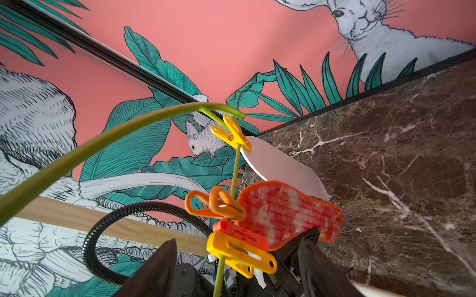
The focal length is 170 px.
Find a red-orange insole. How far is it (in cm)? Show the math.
Position in the image: (288, 210)
Edges: (273, 250), (300, 191)
Size in pixels = √((300 - 273)² + (250 - 191)²) = 65 px
Physical size ≈ 7.5 cm
Depth = focal length × physical size / size in pixels = 170 × 7.5 / 65 = 19.6 cm
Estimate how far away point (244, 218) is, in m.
0.161
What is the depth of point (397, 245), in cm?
23.2
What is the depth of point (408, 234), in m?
0.226
